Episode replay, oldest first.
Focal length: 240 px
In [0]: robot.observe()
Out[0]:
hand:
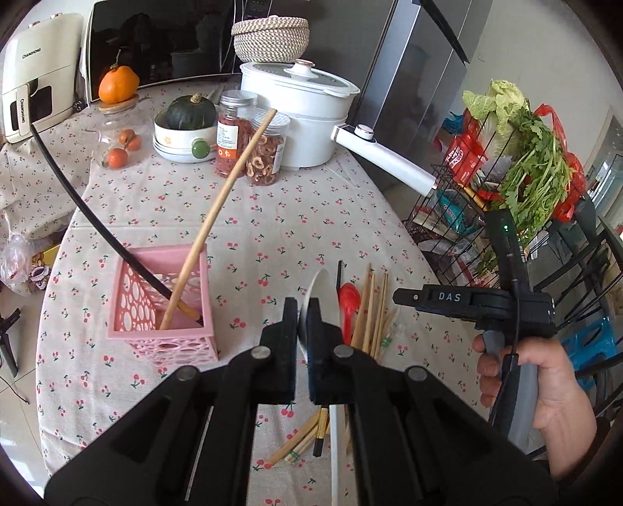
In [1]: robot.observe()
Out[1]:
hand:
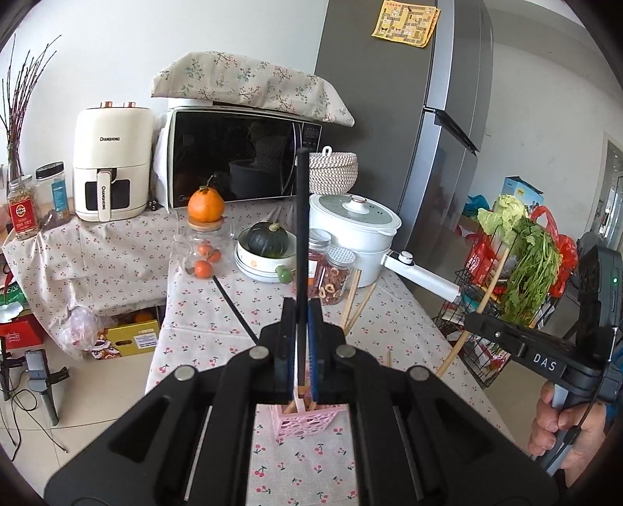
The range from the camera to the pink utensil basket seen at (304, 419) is 22 cm.
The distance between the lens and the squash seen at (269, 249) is 53 cm.
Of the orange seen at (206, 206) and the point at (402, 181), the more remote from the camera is the point at (402, 181).
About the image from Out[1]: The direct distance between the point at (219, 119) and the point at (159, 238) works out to 35 cm.
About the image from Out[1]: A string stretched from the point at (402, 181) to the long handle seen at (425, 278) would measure 35 cm.
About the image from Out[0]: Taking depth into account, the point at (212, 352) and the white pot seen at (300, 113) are 36 cm apart.
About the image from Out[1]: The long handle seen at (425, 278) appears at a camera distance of 49 cm.
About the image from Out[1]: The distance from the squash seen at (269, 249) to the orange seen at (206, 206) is 17 cm.
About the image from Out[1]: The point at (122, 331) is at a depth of 51 cm.
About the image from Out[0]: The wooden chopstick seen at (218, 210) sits 16 cm from the camera.
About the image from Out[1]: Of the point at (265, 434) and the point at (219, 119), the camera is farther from the point at (219, 119).
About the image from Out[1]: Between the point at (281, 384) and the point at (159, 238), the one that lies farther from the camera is the point at (159, 238).
